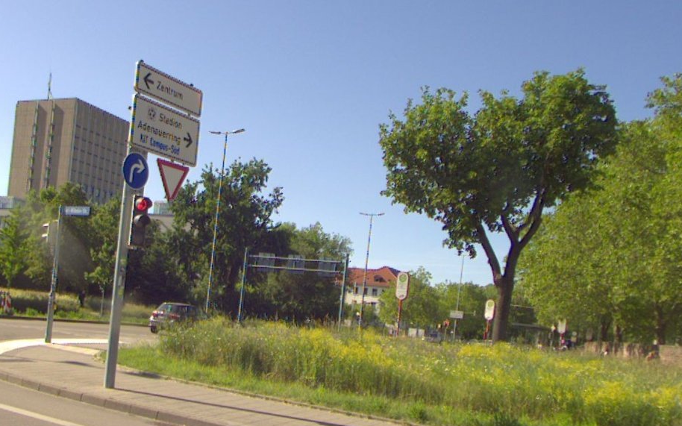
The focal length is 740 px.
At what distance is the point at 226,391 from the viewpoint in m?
13.0

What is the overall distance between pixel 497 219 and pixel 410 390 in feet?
52.0

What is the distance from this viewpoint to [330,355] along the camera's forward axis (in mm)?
14877

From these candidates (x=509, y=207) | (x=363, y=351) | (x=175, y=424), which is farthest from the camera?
(x=509, y=207)

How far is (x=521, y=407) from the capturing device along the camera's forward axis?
12910 millimetres

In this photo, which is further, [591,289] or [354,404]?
[591,289]

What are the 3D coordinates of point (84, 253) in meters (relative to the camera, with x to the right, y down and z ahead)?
(-23.68, 3.37, 65.91)

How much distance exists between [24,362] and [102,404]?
437 cm

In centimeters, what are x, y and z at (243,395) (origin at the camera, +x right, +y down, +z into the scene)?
(-170, 311, 1277)

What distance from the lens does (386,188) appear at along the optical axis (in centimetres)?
2776

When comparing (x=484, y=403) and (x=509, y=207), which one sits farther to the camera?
(x=509, y=207)

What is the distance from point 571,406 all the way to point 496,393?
1215mm

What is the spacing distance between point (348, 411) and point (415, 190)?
16.0m

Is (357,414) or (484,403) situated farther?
(484,403)

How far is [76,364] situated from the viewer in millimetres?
14491

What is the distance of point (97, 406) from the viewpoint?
10.5 m

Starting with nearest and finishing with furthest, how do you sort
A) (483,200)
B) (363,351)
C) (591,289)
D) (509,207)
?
(363,351)
(483,200)
(509,207)
(591,289)

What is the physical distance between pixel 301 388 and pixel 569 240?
39806mm

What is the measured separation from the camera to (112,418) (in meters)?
9.54

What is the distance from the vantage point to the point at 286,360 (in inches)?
575

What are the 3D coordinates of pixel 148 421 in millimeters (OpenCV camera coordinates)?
(-2663, 2778, 9806)

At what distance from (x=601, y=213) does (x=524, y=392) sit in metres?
39.7

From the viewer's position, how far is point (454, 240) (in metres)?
26.6
